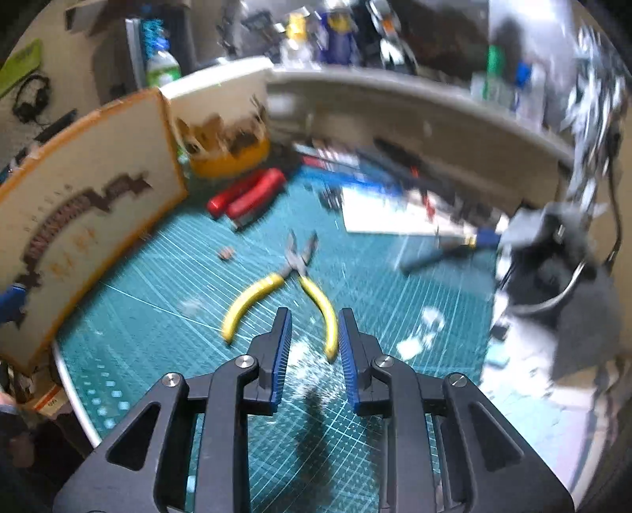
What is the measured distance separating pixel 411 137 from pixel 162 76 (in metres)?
0.433

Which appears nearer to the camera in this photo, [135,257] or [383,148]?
[135,257]

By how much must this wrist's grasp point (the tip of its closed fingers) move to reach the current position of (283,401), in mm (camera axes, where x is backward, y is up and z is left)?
(-6, -58, 21)

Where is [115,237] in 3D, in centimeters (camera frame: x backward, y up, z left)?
(-20.6, 1.8, 22.3)

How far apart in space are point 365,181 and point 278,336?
253mm

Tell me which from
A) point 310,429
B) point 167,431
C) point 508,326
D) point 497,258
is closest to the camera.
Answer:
point 167,431

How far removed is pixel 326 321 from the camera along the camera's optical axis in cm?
17.4

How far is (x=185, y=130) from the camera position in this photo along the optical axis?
0.247 metres

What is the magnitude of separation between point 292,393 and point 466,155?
0.385 m

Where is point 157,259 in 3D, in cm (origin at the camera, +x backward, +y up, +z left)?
(-21.8, -0.5, 16.4)

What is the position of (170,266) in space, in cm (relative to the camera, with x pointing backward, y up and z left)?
(-21.1, -1.2, 14.3)

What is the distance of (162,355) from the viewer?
150 millimetres

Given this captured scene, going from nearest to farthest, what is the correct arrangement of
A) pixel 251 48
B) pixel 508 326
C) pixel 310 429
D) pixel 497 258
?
pixel 310 429
pixel 508 326
pixel 497 258
pixel 251 48

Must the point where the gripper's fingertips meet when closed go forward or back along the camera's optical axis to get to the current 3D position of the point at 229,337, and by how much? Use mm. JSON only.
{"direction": "forward", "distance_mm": 33}

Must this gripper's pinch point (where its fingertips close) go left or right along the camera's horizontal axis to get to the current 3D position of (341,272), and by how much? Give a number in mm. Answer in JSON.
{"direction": "right", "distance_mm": 22}

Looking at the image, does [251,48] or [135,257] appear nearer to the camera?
[135,257]

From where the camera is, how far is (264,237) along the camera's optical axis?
238mm

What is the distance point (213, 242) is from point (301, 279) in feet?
0.338

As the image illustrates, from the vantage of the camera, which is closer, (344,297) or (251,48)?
(344,297)

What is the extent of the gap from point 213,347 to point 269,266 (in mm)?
85

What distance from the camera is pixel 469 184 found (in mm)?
288

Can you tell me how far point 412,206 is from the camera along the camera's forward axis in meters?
0.266

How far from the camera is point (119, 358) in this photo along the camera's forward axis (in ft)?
0.465

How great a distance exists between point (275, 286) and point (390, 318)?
9.5 cm

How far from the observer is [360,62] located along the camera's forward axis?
25.0 cm

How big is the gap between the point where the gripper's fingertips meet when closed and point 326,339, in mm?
45

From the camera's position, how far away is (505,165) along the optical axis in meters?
0.269
